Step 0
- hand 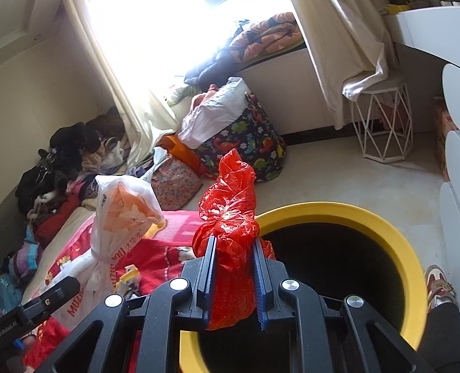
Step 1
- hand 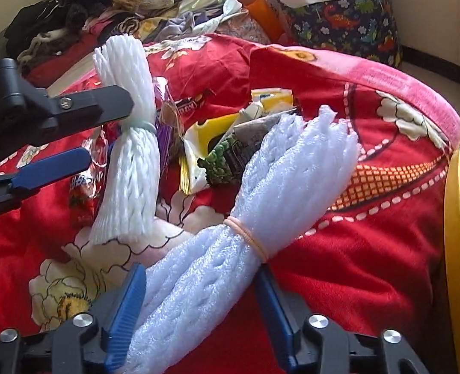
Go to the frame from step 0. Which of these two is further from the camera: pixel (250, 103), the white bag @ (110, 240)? Pixel (250, 103)
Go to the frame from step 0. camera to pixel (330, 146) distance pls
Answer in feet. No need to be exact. 4 ft
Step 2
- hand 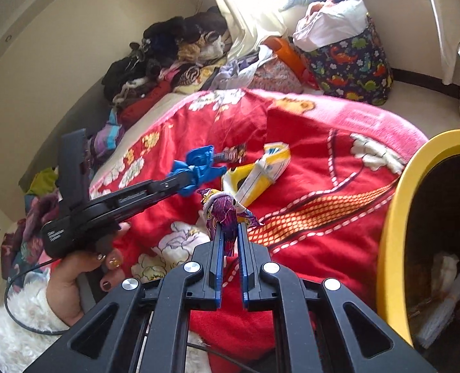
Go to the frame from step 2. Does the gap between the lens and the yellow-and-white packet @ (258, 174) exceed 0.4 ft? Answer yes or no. Yes
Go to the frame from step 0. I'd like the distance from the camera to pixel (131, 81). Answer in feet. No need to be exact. 5 ft
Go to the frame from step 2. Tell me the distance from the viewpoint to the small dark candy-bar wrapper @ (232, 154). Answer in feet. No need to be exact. 1 ft
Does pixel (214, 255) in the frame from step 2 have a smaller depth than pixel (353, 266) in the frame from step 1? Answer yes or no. Yes
